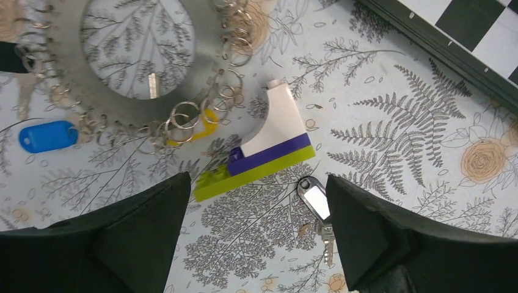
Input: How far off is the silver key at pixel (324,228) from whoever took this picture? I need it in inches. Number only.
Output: 9
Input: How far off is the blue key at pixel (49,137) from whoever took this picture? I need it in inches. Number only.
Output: 8
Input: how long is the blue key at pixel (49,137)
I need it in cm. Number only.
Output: 5
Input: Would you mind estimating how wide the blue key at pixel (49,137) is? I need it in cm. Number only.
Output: 2
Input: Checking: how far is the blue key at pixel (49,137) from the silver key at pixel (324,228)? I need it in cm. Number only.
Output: 25
